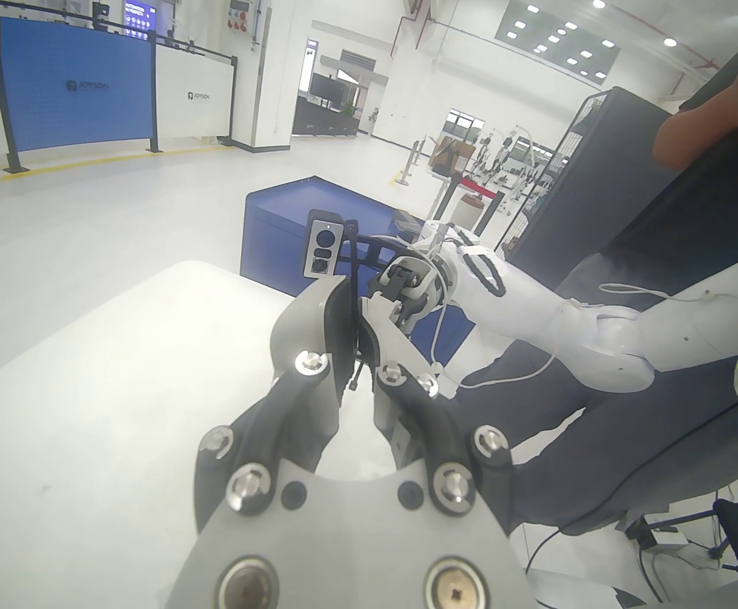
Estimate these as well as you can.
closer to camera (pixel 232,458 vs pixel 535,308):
Pixel 232,458.
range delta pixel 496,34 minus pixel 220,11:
157 centimeters.
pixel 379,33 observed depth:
520 centimeters.
